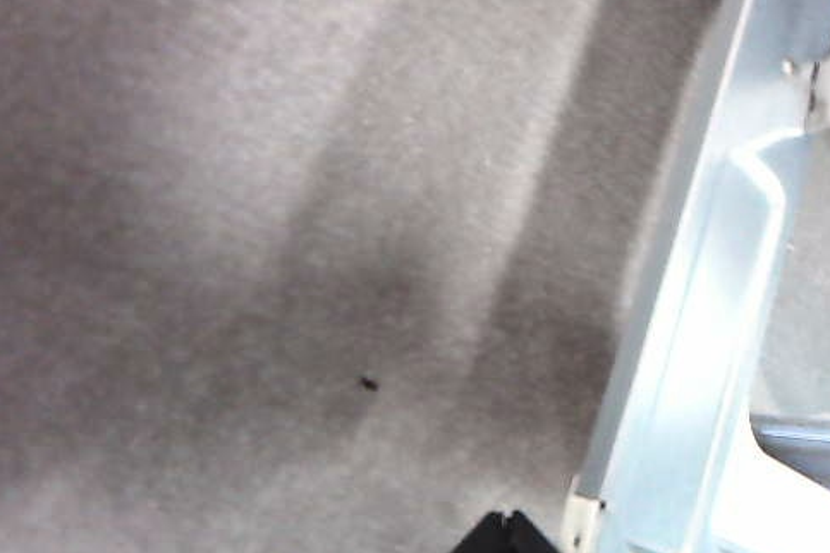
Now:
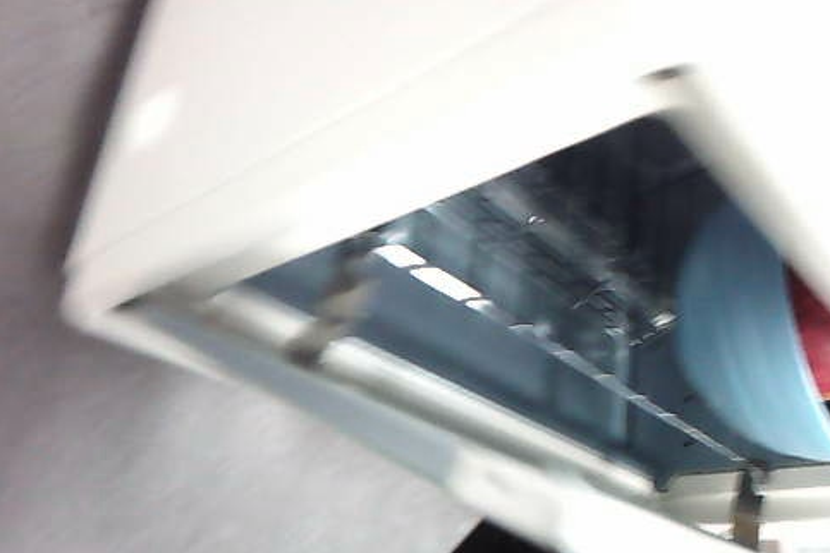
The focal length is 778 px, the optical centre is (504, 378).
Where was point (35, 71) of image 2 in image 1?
out of view
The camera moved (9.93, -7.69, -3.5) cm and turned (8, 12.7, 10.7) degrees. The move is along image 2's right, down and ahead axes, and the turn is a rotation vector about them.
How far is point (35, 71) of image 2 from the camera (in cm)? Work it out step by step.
In image 1: out of view, so can't triangulate
Depth by eye ≈ 23.9 cm
